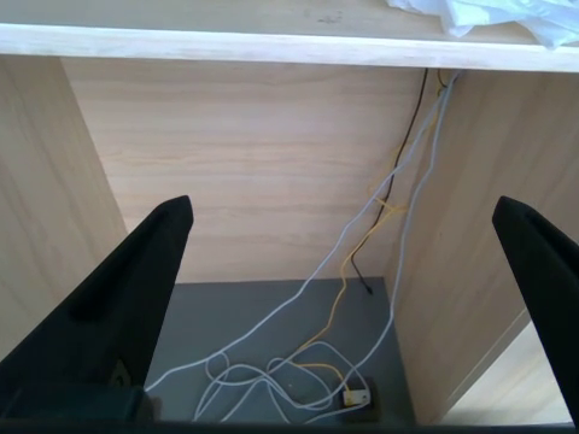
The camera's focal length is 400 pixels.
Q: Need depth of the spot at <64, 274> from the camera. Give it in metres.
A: 0.74
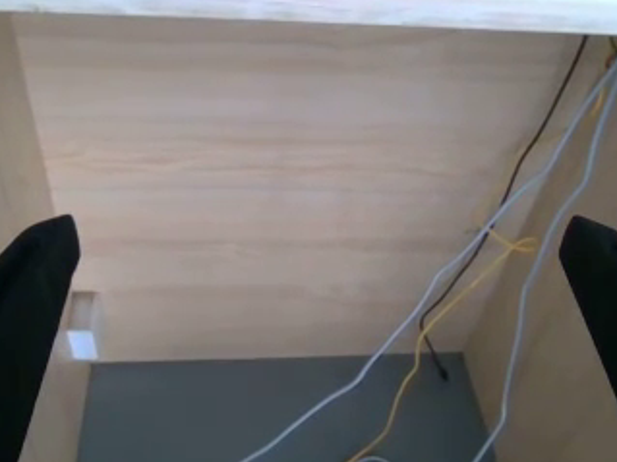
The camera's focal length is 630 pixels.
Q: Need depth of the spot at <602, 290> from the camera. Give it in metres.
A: 0.12
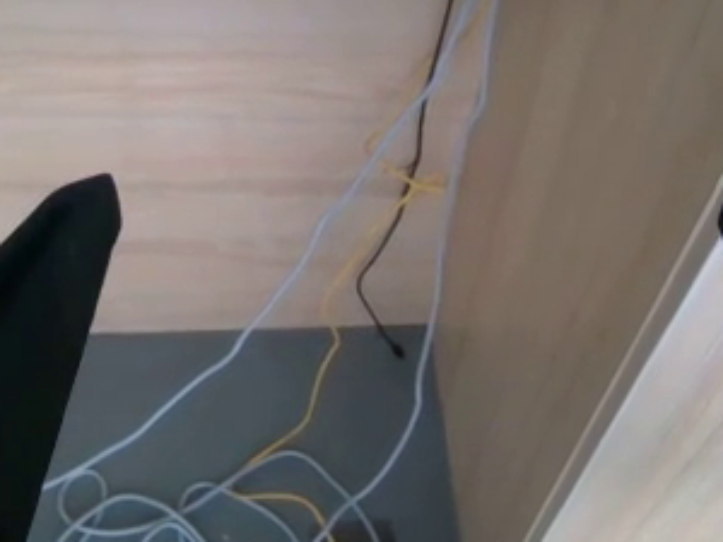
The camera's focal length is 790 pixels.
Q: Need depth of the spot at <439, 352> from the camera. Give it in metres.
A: 1.18
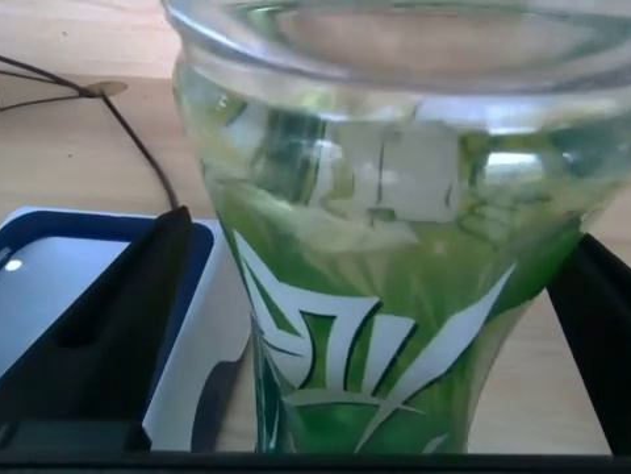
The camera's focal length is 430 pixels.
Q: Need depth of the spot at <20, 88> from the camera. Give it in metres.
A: 0.47
